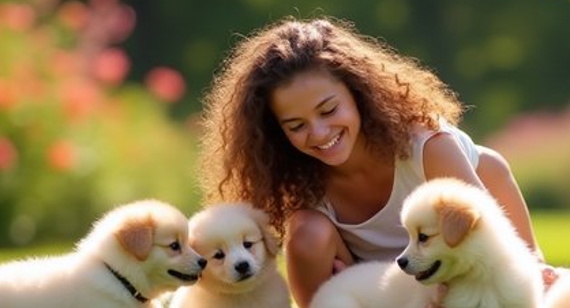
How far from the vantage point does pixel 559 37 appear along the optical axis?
3571 cm

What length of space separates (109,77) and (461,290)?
11.1m

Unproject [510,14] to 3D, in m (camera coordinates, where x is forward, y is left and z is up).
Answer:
(35.71, -6.92, 4.29)

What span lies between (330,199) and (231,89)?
2.20 ft

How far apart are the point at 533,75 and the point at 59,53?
2355cm

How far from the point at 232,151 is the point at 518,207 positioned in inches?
51.1

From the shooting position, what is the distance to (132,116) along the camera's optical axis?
16783 mm

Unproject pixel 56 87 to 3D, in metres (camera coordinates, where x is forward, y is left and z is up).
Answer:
(14.01, 2.67, 0.77)

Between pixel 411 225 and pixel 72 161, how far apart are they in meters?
9.92

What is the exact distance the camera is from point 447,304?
159 inches

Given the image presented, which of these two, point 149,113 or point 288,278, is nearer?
point 288,278

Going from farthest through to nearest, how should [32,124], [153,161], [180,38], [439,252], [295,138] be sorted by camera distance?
1. [180,38]
2. [153,161]
3. [32,124]
4. [295,138]
5. [439,252]

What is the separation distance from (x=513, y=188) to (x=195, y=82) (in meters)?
29.2

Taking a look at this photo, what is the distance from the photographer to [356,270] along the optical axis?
4.53 meters

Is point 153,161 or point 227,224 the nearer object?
point 227,224

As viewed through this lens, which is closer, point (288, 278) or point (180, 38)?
point (288, 278)

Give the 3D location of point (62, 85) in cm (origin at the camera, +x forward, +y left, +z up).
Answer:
(1404, 262, 81)

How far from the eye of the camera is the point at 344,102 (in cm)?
489

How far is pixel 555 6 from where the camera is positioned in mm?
35753

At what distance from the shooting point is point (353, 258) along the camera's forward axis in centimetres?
527

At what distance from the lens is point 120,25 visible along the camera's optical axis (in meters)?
16.4

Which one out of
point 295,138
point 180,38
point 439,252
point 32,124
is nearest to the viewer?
point 439,252

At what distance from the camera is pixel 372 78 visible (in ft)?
16.6
